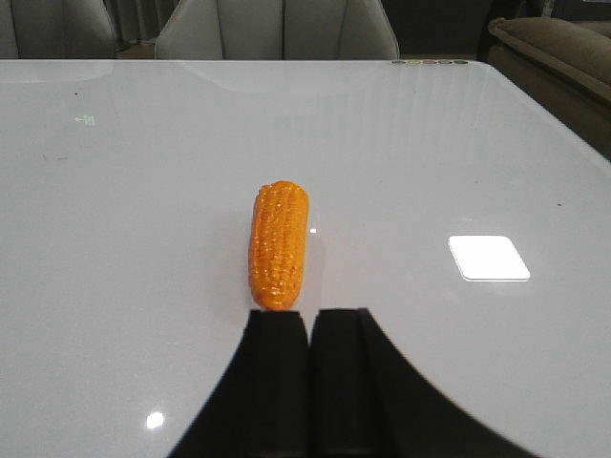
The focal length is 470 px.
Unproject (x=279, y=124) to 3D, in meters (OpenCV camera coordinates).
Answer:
(-0.030, -0.122, 0.611)

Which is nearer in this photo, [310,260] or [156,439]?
[156,439]

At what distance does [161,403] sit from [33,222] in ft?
0.78

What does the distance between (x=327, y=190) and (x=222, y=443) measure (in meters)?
0.41

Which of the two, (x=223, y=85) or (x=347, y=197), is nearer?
(x=347, y=197)

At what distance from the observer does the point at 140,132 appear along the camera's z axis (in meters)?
0.59

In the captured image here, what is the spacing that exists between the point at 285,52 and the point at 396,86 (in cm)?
35.0

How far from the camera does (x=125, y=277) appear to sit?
0.36 meters

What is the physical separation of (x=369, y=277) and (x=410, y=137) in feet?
0.90

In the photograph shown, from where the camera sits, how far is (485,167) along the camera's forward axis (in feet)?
1.70

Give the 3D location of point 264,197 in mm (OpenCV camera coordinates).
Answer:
(-31, -17, 384)

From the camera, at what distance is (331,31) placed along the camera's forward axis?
95.3 cm

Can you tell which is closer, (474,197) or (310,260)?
(310,260)

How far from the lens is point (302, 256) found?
0.34m

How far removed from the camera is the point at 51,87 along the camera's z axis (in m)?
0.72

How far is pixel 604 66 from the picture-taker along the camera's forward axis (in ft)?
3.63

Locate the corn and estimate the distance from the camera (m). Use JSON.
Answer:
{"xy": [279, 244], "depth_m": 0.333}

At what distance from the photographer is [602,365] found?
296 millimetres
